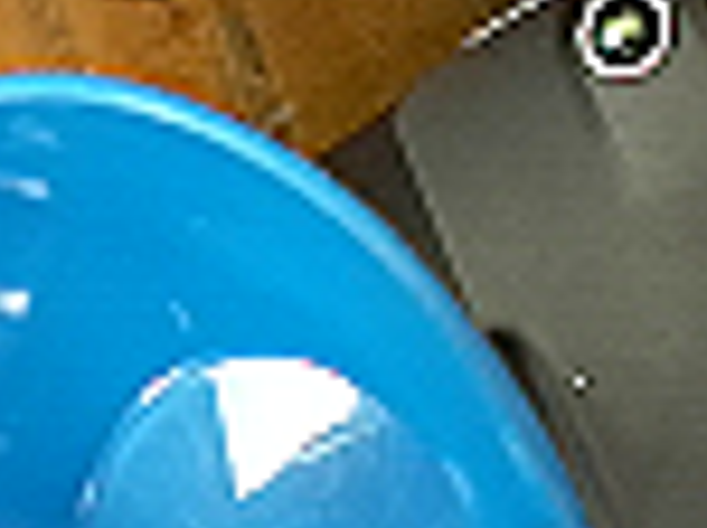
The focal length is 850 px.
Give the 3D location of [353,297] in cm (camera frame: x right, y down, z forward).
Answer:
(0.0, 0.6, 14.4)

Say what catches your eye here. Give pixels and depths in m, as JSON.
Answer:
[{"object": "blue bowl", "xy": [80, 429], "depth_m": 0.197}]

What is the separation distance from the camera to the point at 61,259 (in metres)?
0.17

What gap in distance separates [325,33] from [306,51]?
32 millimetres

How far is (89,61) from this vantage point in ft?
3.80

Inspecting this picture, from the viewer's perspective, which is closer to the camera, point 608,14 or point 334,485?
point 334,485

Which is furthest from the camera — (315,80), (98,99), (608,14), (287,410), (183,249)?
(315,80)

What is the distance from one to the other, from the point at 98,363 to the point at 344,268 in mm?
78

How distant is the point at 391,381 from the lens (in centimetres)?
16.0

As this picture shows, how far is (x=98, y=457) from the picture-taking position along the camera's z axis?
20.3 cm

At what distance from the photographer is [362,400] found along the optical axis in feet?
0.58

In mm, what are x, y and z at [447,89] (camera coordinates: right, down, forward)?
(64, -117, 570)

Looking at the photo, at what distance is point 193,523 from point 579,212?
37.6 cm

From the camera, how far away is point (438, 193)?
0.58 meters

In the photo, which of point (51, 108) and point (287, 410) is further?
point (287, 410)

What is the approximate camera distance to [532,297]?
534mm

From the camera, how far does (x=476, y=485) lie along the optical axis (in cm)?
15.3

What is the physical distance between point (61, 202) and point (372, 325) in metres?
0.06
